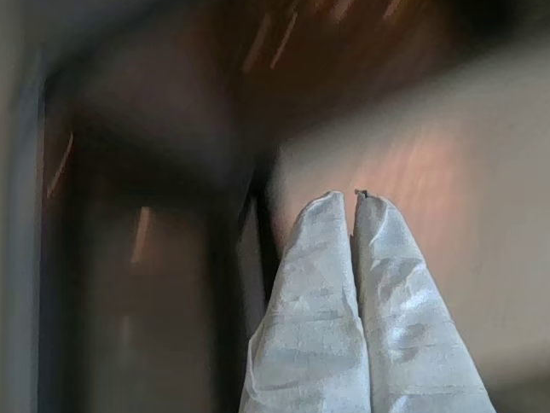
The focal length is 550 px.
(1) What's the camera's distance to the spot at x=454, y=84?
a: 48 centimeters b: 23 centimeters
Solution: a
(2) Is the spot at x=189, y=341 farther from the camera than the spot at x=509, y=386, or is it the other way around?
a: the spot at x=189, y=341 b: the spot at x=509, y=386
Solution: a
(3) Next, the distance between the spot at x=450, y=140 and the spot at x=509, y=386.
a: 37 centimeters b: 21 centimeters c: 7 centimeters d: 12 centimeters
Solution: b
(4) If I'm looking through this camera, how far away is the spot at x=450, y=140?
a: 29 centimeters b: 18 centimeters c: 48 centimeters
Solution: c
